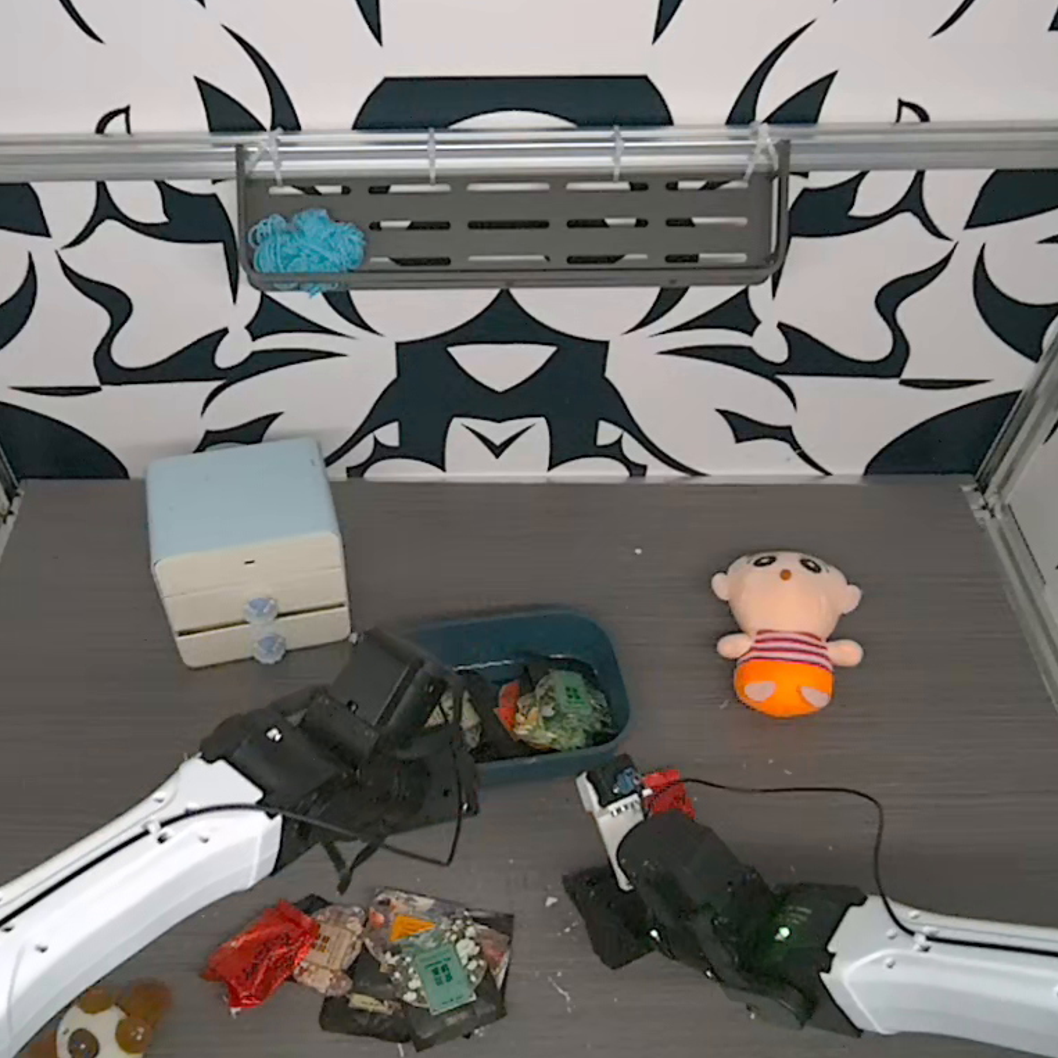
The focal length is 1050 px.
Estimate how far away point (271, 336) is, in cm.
111.5
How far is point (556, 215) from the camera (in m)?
0.948
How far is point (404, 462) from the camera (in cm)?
124.9
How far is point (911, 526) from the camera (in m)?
1.219
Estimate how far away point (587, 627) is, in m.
1.020
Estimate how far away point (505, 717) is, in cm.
97.6
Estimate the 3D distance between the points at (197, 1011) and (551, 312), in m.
0.747
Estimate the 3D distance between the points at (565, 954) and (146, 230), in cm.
77.2
